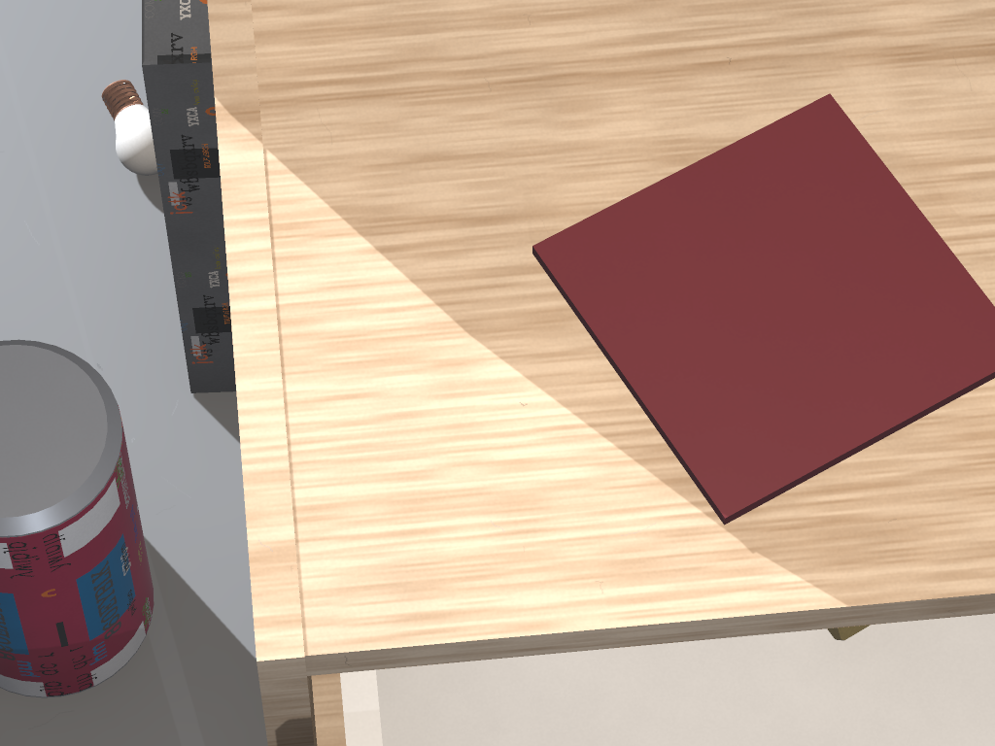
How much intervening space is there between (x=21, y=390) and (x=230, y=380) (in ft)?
0.47

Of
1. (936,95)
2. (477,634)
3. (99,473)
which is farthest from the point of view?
(99,473)

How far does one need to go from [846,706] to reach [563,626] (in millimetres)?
136

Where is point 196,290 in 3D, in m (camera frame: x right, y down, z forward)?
(-0.096, -0.026, 1.150)

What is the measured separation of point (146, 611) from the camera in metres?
1.15

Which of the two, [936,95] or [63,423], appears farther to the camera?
[63,423]

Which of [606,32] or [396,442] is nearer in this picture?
[396,442]

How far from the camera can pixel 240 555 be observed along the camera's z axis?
1180 mm

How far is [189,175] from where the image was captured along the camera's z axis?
1091mm

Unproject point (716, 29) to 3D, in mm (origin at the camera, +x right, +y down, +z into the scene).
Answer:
(52, -81, 852)

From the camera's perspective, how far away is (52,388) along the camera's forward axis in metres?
1.07

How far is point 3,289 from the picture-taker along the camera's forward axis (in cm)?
122.9

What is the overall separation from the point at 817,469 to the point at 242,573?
0.42 metres

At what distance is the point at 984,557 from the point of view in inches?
30.88

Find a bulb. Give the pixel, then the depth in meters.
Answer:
[131,127], 1.237 meters

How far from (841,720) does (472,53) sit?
18.8 cm

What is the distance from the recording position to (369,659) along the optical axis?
0.78 meters

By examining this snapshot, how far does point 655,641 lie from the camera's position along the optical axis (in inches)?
30.87
